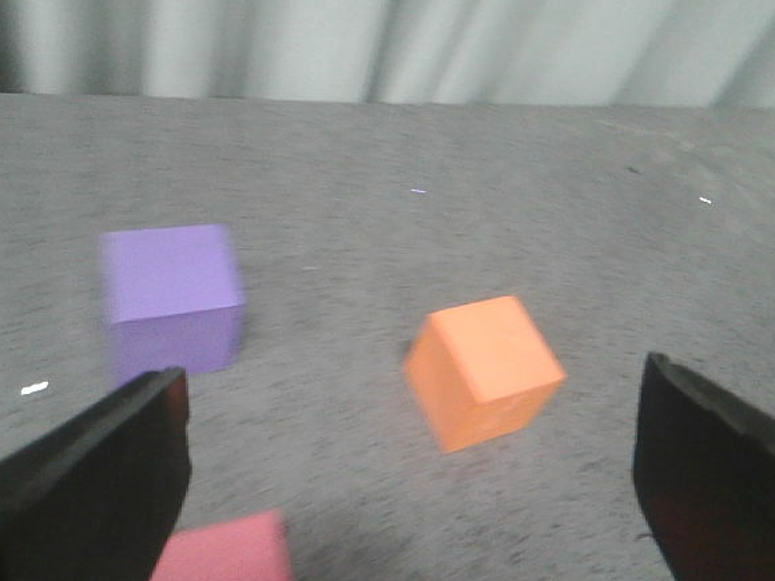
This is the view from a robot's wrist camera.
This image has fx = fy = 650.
2 in wide hole, the orange cube at [483, 370] pass or not
Options: Yes | No
No
Tell me the distance from the camera to the orange cube at [483, 370].
Options: 27 in | 14 in | 7 in
14 in
Calculate the distance from the orange cube at [483, 370] to the purple cube at [174, 290].
Options: 4 in | 7 in
7 in
